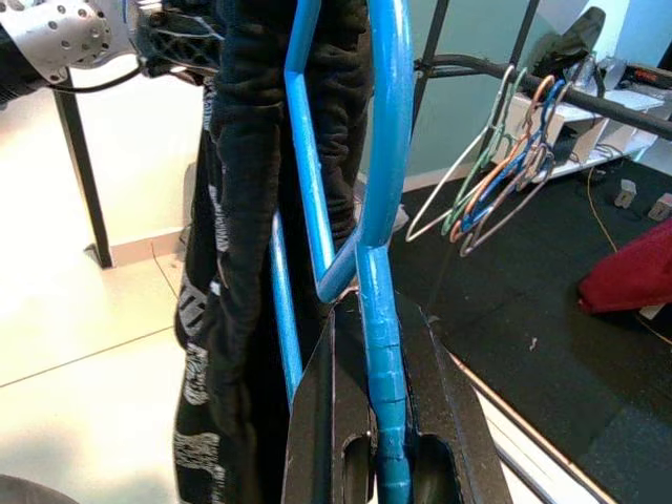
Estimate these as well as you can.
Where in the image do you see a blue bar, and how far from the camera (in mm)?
<384, 347>, 72 mm
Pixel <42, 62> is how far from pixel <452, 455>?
382 mm
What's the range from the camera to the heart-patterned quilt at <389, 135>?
not in frame
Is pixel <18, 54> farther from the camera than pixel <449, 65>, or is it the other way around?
pixel <449, 65>
